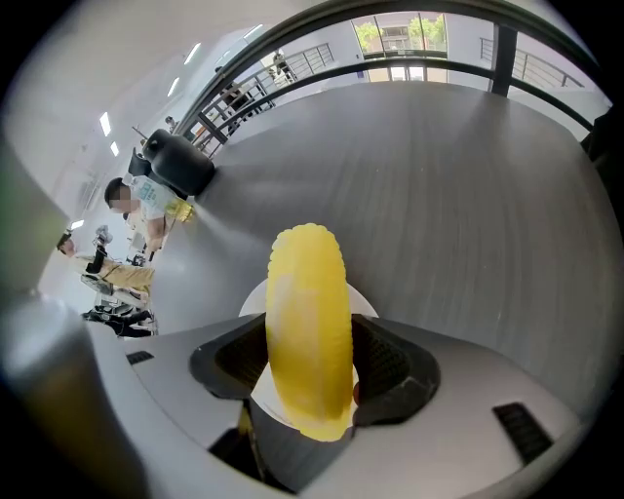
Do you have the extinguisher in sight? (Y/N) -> N
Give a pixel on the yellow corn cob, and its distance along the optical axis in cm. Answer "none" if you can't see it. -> [310, 323], 6.9 cm
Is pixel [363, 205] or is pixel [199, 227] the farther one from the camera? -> pixel [199, 227]
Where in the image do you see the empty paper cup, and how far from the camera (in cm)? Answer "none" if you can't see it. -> none
